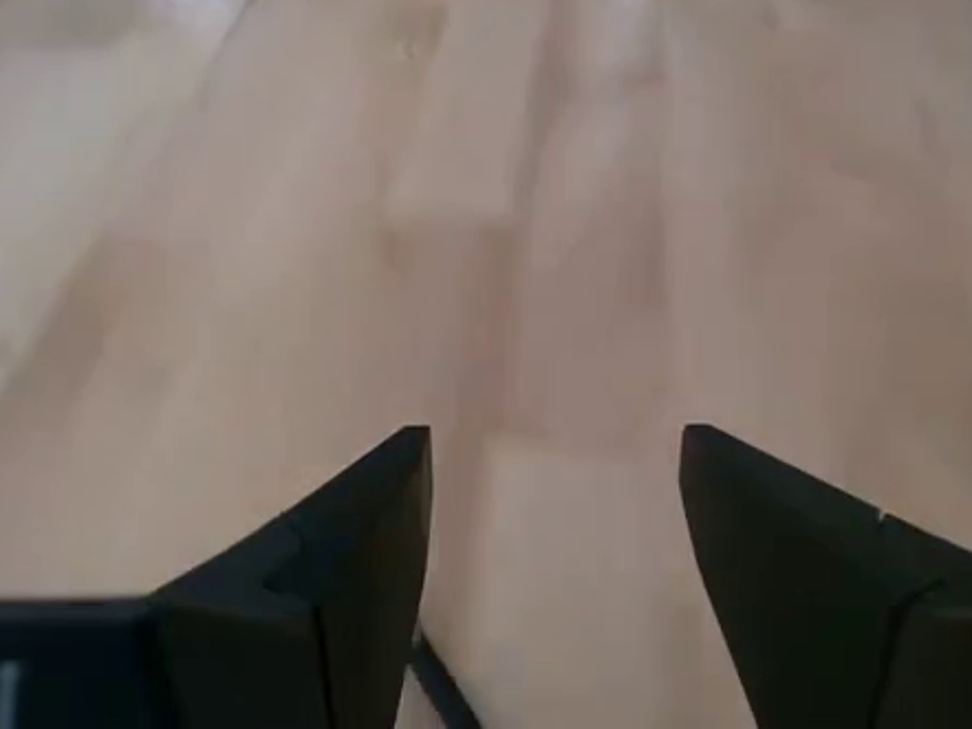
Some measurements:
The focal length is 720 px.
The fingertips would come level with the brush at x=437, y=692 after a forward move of 2.2 cm.
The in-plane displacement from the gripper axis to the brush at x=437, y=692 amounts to 2.3 cm left and 6.9 cm down.
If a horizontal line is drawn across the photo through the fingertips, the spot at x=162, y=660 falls below it.
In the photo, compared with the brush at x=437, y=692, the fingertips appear higher.
